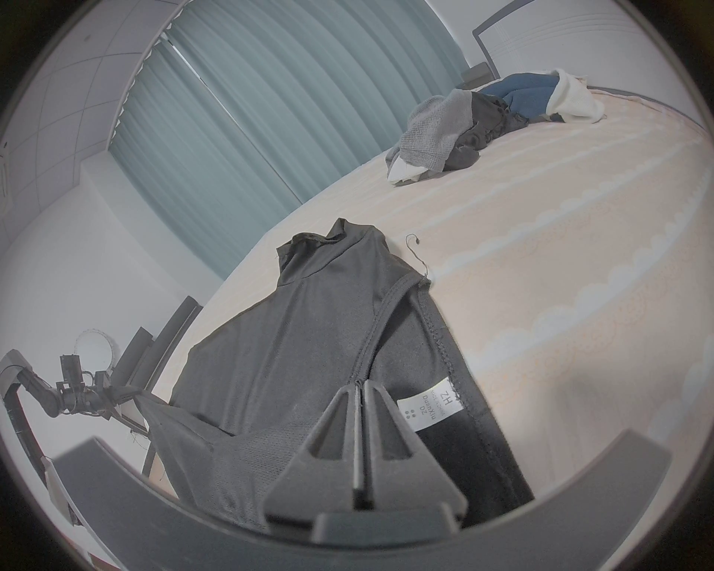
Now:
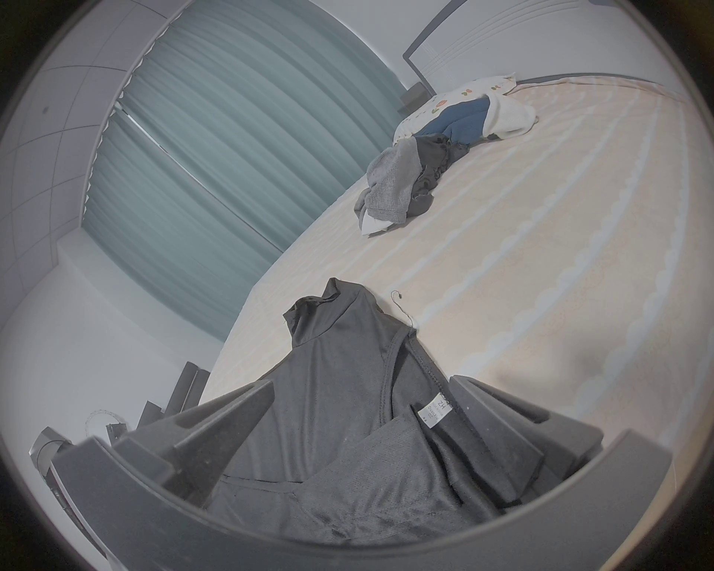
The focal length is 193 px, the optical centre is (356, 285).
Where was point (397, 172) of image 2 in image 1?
[444, 115]
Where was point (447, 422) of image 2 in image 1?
[450, 428]
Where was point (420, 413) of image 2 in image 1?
[408, 401]
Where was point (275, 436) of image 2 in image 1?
[228, 380]
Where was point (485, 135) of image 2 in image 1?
[549, 113]
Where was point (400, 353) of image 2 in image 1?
[400, 306]
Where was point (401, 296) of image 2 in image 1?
[418, 241]
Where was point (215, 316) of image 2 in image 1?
[223, 256]
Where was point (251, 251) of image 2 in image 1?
[272, 197]
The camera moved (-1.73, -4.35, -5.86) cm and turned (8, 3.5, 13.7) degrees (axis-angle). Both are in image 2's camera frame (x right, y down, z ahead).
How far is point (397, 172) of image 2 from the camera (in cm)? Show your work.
In image 1: (444, 115)
Lens distortion: too large to triangulate
Depth by eye: about 32.4 cm
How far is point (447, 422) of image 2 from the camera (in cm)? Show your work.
In image 1: (450, 428)
Lens distortion: too large to triangulate
Depth by eye: about 12.2 cm
